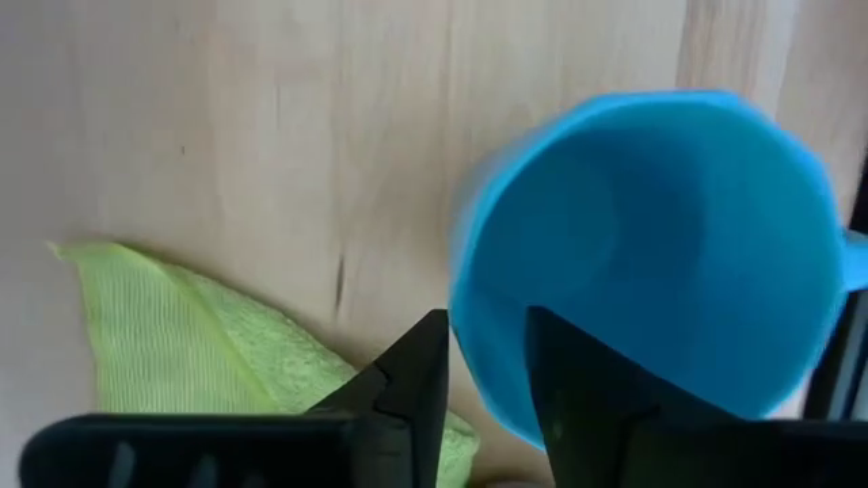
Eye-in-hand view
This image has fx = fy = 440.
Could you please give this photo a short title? Gripper Reaching for a Mug
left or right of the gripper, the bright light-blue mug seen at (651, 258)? right
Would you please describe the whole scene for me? A black gripper is positioned over a pale wooden surface, with one of its fingers overlapping the opening of a blue mug. A green cloth lies to the left, and part of a dark object shows at the right edge.
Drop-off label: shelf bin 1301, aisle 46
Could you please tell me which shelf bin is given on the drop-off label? Bin 1301
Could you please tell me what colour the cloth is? Light green
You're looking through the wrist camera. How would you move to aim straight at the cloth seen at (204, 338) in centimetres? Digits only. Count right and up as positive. [-10.6, -4.0]
